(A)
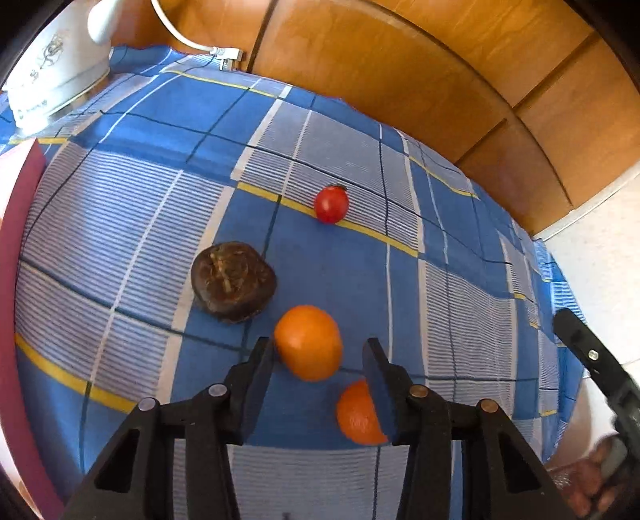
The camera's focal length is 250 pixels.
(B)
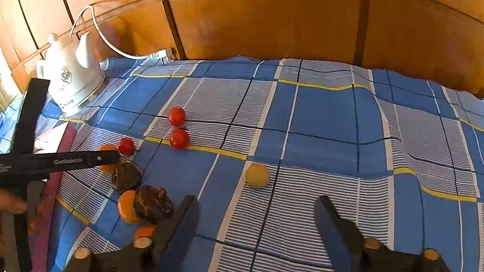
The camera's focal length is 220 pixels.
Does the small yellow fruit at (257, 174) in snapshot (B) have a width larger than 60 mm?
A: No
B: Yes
A
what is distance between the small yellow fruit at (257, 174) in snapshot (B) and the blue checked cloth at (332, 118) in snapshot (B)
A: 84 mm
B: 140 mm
B
